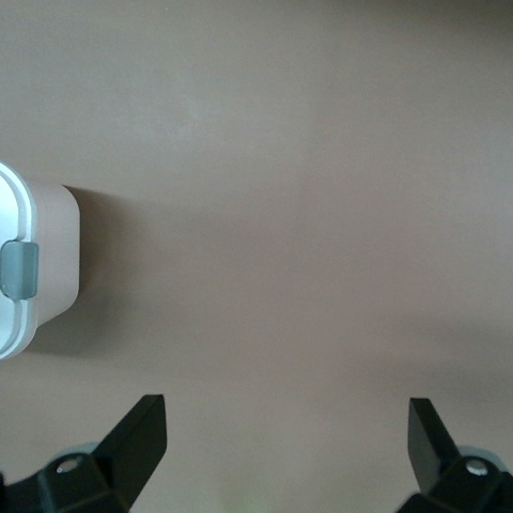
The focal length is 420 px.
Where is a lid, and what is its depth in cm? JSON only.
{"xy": [6, 250], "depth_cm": 45.0}
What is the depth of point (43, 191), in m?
0.507
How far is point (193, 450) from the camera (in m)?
0.651
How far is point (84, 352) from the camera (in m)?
0.631
